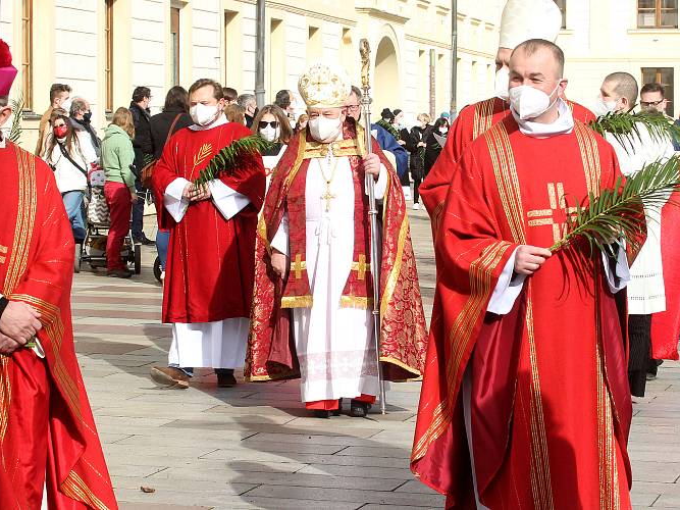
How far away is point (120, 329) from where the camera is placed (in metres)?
12.5

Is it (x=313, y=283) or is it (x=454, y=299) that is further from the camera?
(x=313, y=283)

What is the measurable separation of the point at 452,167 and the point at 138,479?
2.12 metres

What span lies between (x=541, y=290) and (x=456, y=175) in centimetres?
53

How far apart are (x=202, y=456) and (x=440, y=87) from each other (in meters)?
41.0

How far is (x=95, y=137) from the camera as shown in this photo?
56.0ft

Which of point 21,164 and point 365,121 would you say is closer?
point 21,164

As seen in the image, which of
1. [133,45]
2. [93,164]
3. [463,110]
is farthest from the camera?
[133,45]

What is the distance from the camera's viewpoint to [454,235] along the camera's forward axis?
573cm

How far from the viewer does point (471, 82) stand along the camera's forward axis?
51331 millimetres

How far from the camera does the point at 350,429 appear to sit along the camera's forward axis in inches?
336

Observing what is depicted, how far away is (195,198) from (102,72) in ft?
46.9

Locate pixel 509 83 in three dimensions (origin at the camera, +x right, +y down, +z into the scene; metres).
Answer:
(0.61, -0.62, 5.78)

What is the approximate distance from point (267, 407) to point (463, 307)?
370 cm

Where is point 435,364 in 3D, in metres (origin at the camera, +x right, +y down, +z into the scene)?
(0.35, 0.40, 5.91)

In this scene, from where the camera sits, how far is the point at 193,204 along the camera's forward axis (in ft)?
32.9

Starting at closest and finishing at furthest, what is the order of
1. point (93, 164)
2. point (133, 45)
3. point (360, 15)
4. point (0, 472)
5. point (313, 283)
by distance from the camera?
point (0, 472) → point (313, 283) → point (93, 164) → point (133, 45) → point (360, 15)

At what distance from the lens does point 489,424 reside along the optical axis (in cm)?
568

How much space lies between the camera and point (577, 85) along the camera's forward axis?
61042 mm

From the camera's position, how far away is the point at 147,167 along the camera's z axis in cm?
1127

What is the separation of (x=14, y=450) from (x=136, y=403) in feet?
13.8

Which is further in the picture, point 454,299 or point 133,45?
point 133,45

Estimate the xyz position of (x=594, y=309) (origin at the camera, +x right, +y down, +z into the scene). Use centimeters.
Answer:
(90, 19, 565)
